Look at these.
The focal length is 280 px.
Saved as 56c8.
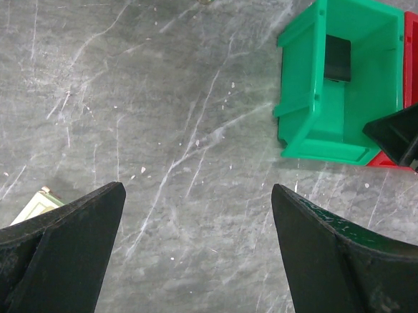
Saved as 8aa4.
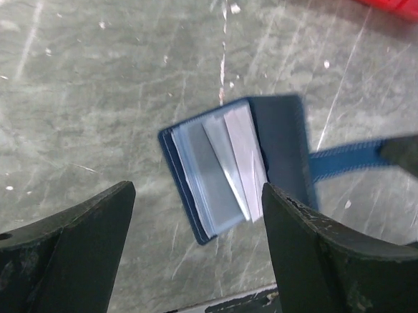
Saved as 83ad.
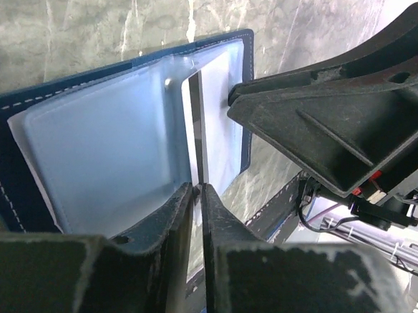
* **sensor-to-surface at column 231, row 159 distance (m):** 0.193
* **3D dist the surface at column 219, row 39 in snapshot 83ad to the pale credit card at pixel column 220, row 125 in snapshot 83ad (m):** 0.048
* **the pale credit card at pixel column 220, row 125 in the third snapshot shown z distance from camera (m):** 0.166
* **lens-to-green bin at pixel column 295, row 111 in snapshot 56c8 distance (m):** 0.302
